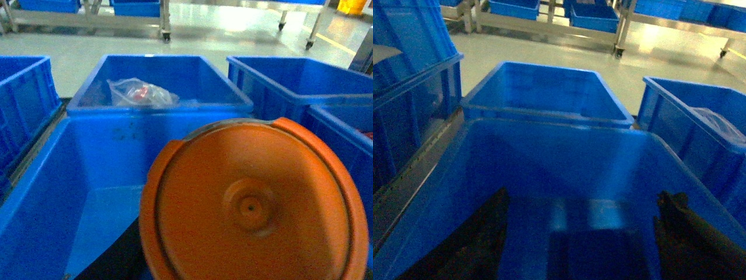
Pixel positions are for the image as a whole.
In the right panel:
I want to know how far the surface at (x=578, y=231) is from the camera.
a. 41.1cm b. 26.2cm
a

How far off is the surface at (x=442, y=72) from the surface at (x=578, y=231)?
a. 54.9cm b. 32.2cm
a

Work out how far the surface at (x=472, y=119) is from the camera's viewpoint.
a. 36.7cm b. 20.5cm c. 65.8cm
a

which is deeper the surface at (x=442, y=72) or the surface at (x=701, y=246)
a. the surface at (x=442, y=72) b. the surface at (x=701, y=246)
a

For this photo, is the surface at (x=547, y=204) or the surface at (x=663, y=259) closer to the camera?
a. the surface at (x=663, y=259) b. the surface at (x=547, y=204)
a

Give me the range from the camera to the surface at (x=573, y=126).
a. 39.6cm b. 22.0cm
a

